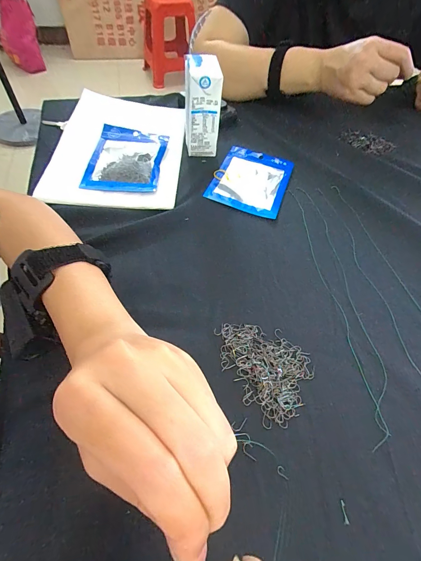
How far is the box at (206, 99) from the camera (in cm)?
39.6
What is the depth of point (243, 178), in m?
0.401
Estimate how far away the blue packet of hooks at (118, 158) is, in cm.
40.3
